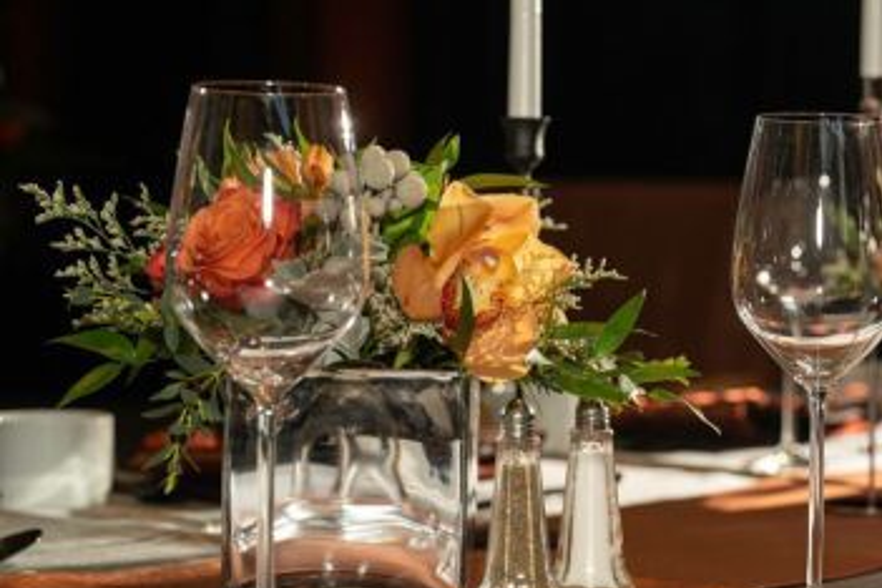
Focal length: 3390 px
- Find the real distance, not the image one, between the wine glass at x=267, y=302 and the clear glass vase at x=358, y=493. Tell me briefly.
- They're about 0.20 metres apart.
